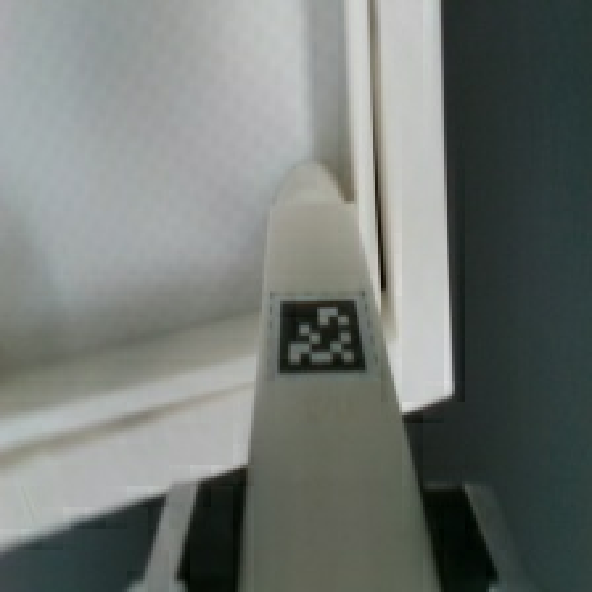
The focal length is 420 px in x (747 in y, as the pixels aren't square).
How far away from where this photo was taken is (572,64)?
0.170 meters

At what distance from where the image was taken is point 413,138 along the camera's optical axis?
14.8 centimetres

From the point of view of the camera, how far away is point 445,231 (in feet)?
0.512

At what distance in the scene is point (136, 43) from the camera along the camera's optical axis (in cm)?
16.8

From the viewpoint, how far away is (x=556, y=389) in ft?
0.667

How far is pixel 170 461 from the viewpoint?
6.97 inches

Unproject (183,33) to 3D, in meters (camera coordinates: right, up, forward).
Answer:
(-0.047, 0.058, 0.167)

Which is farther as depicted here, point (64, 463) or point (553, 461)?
point (553, 461)

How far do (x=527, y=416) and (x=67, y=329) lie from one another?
8.73 inches

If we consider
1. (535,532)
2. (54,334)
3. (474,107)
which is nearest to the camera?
(474,107)

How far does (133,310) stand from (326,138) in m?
0.099

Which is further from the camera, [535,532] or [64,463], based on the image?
[535,532]

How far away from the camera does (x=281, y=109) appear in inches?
6.83

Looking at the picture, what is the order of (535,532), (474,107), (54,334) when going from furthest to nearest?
(535,532), (54,334), (474,107)

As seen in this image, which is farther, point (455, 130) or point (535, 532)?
point (535, 532)

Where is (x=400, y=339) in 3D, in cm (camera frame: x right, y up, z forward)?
(4.0, -1.1, 16.6)

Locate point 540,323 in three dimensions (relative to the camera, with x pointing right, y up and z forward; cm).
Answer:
(11.2, -0.9, 19.6)

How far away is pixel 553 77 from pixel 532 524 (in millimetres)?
130

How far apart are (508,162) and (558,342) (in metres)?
0.058

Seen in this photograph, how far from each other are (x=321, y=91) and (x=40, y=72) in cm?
11.4

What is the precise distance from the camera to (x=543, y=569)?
0.748 ft

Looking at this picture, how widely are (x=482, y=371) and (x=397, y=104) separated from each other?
3.80 inches

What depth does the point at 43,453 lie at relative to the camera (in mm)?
178
